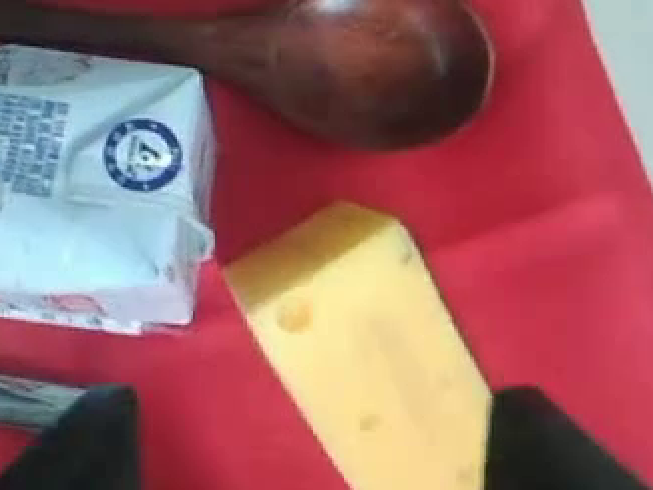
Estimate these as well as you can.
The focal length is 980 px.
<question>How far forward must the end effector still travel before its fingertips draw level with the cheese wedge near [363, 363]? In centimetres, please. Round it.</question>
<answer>6 centimetres.</answer>
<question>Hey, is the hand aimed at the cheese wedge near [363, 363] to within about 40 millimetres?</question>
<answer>Yes.</answer>
